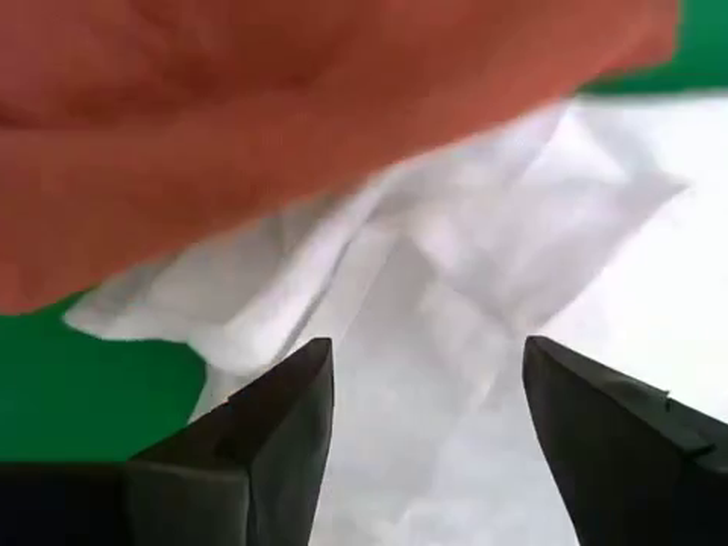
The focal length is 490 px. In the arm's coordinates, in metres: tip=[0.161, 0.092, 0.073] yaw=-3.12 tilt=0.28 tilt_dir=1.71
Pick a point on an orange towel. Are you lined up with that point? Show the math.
Orange towel: at (160, 116)
Going straight down, the gripper lands at: (420, 264)
Error right in the picture ≈ -0.057 m
Error up in the picture ≈ 0.046 m
Picture right, in the arm's axes = (cos(yaw), sin(yaw)) = (cos(-3.12), sin(-3.12)) = (-1.000, -0.022)
Picture up, in the arm's axes = (-sin(yaw), cos(yaw)) = (0.022, -1.000)
Move = error right × picture right + error up × picture up = -0.057 × (-1.000, -0.022) + 0.046 × (0.022, -1.000) = (0.058, -0.045) m
Target = tip + move = (0.161, 0.092) + (0.058, -0.045) = (0.219, 0.047) m
Distance to move = √(0.058² + (-0.045)²) = 0.073 m
Lined up (within 0.02 m)? 0.073 ≥ 0.02, so no
